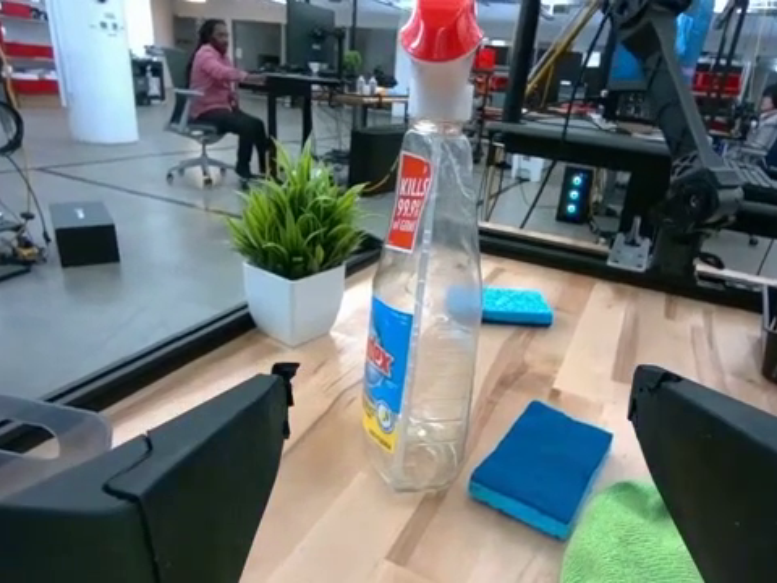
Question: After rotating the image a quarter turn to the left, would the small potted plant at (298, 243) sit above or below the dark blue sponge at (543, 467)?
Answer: below

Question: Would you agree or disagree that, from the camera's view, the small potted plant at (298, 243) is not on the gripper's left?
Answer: disagree

